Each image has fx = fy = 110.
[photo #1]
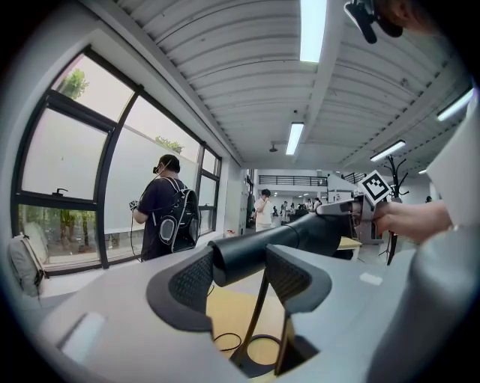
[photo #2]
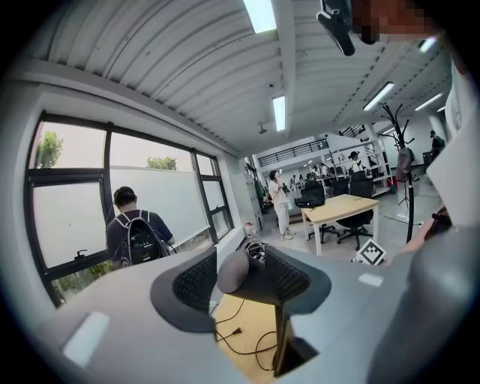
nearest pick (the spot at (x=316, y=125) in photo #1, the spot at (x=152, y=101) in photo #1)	the spot at (x=152, y=101) in photo #1
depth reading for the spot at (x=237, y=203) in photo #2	3.10 metres
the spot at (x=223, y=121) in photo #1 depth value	2.19 metres
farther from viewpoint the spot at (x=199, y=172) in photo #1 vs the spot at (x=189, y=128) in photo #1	the spot at (x=199, y=172) in photo #1
